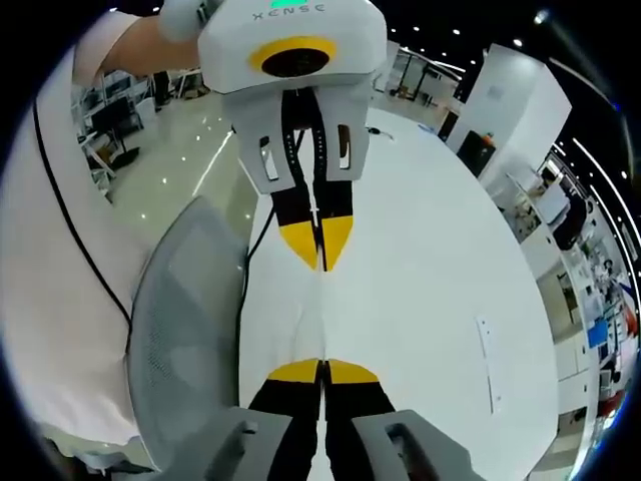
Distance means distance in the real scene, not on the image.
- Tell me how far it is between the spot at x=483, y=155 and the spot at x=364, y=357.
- 2.910 meters
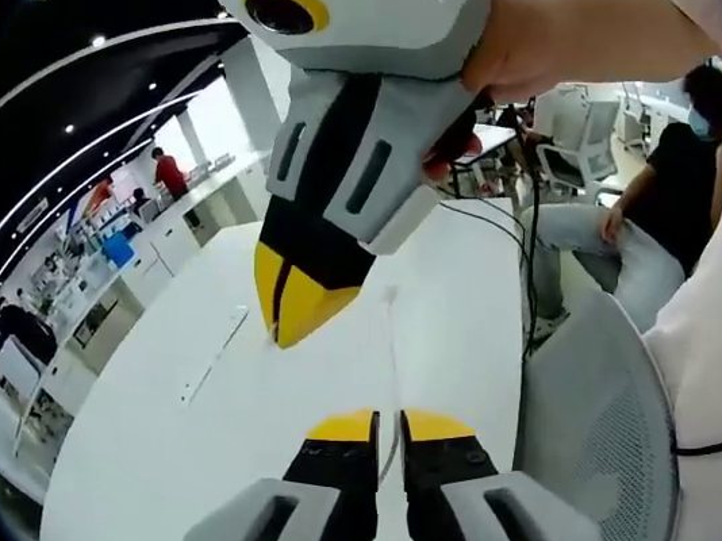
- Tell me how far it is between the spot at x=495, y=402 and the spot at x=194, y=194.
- 3.682 meters
